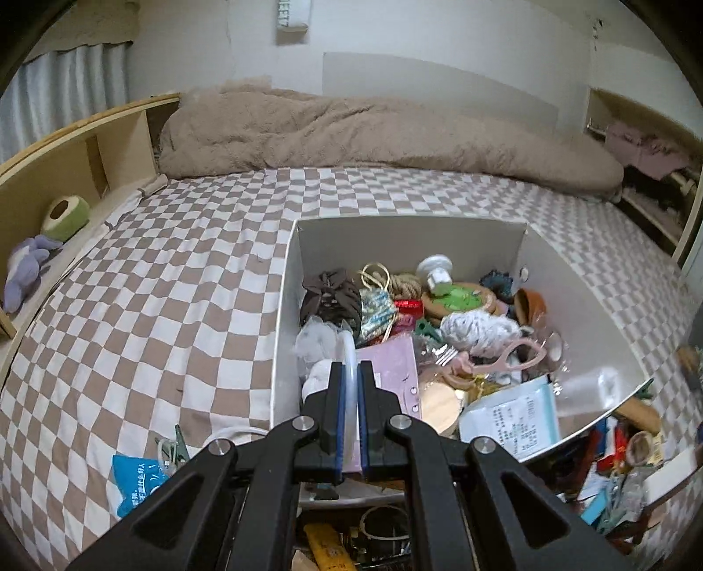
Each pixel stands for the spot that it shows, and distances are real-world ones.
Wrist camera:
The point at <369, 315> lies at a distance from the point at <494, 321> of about 12.6 cm.
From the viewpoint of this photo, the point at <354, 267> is 32.2 cm away.
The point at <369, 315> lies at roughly 27.5 cm from the camera.
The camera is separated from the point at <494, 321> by 22.7 cm.
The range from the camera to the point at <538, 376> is 20.9 cm.
